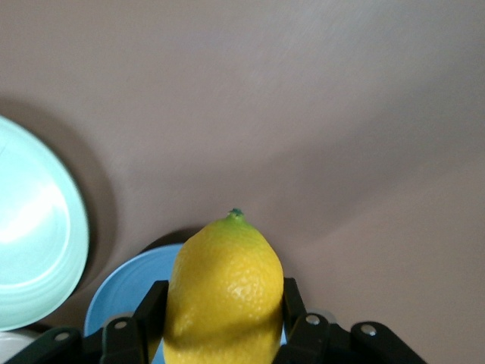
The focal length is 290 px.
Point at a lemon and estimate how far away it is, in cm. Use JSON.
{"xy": [224, 315], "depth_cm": 12.1}
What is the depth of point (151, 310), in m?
0.12
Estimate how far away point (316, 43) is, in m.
0.23
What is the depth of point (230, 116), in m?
0.24
